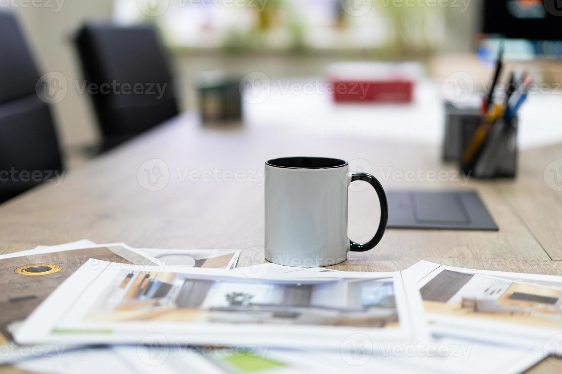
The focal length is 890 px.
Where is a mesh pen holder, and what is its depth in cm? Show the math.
Pixel: (494, 151)
Endpoints: (479, 178), (516, 117)
Size in the image = sqrt((516 - 479)^2 + (178 - 117)^2) = 71 px
Physical size: about 9.9 cm
Depth = focal length * physical size / size in the image = 890 * 9.9 / 71 = 124.1 cm
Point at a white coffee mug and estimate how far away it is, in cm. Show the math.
Pixel: (312, 211)
Endpoints: (311, 266), (313, 157)
Size in the image = sqrt((313 - 311)^2 + (266 - 157)^2) = 109 px
Physical size: about 11.1 cm
Depth = focal length * physical size / size in the image = 890 * 11.1 / 109 = 90.6 cm
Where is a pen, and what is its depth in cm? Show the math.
Pixel: (496, 76)
Endpoints: (486, 111), (503, 44)
Size in the image = sqrt((503 - 486)^2 + (111 - 44)^2) = 69 px
Physical size: about 9.4 cm
Depth = focal length * physical size / size in the image = 890 * 9.4 / 69 = 121.2 cm
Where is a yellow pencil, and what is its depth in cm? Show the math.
Pixel: (482, 132)
Endpoints: (463, 162), (500, 103)
Size in the image = sqrt((500 - 463)^2 + (162 - 103)^2) = 70 px
Physical size: about 9.7 cm
Depth = focal length * physical size / size in the image = 890 * 9.7 / 70 = 123.3 cm
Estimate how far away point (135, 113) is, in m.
1.998
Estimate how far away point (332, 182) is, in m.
0.900
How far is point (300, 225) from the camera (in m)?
0.902
